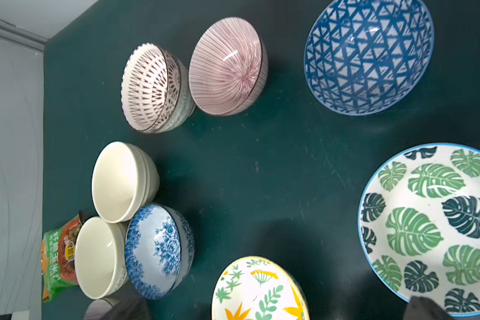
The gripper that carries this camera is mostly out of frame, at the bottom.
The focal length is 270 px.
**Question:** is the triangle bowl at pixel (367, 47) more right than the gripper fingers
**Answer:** yes

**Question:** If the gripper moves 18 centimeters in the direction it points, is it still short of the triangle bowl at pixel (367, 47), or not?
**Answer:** yes

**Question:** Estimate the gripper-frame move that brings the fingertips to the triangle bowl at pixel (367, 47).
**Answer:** right: 10.7 centimeters, up: 5.9 centimeters, forward: 24.9 centimeters

